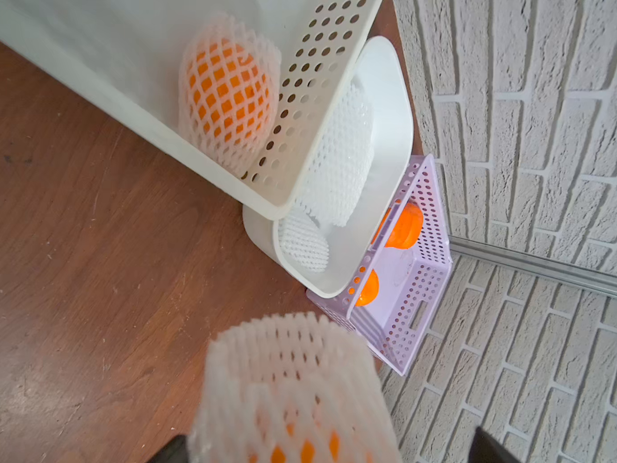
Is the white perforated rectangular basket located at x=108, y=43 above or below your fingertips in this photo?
The white perforated rectangular basket located at x=108, y=43 appears above the fingertips in the photo.
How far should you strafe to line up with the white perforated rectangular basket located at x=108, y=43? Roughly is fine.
Measured left/right from the fingertips, the white perforated rectangular basket located at x=108, y=43 sits 14 centimeters left.
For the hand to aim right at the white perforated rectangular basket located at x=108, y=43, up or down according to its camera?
In image space, the end effector points at the white perforated rectangular basket located at x=108, y=43 after moving up.
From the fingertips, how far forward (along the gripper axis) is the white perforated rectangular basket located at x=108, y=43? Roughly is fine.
Ignoring sideways offset, the white perforated rectangular basket located at x=108, y=43 is ahead of the fingertips along the tool axis by 17 centimeters.
